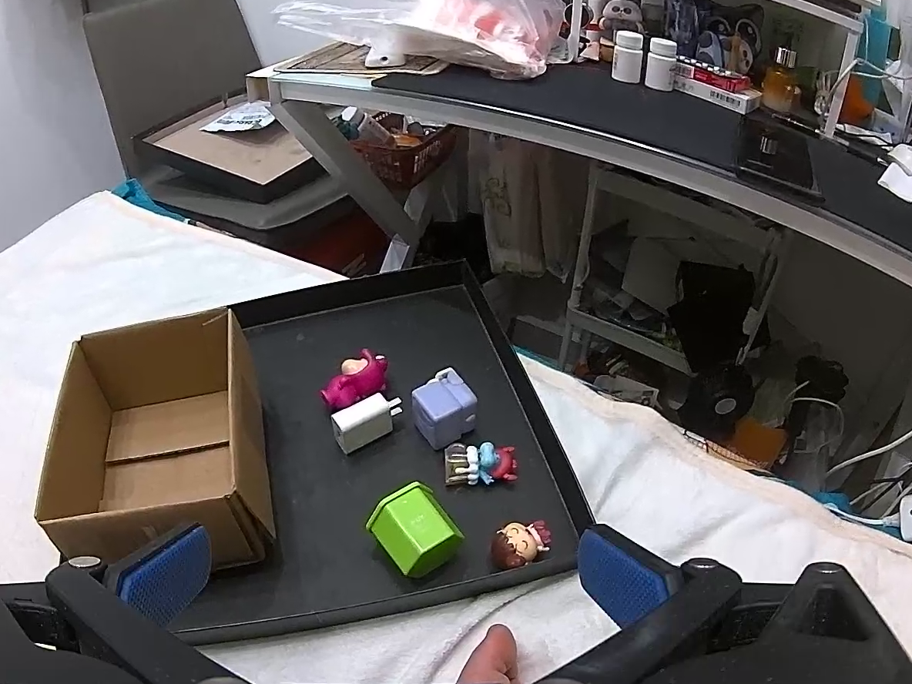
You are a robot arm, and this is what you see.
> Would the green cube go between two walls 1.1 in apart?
Nope.
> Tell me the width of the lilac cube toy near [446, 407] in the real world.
2.1 in.
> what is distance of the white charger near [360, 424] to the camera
17.9 in.
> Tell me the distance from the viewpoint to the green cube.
14.6 in.
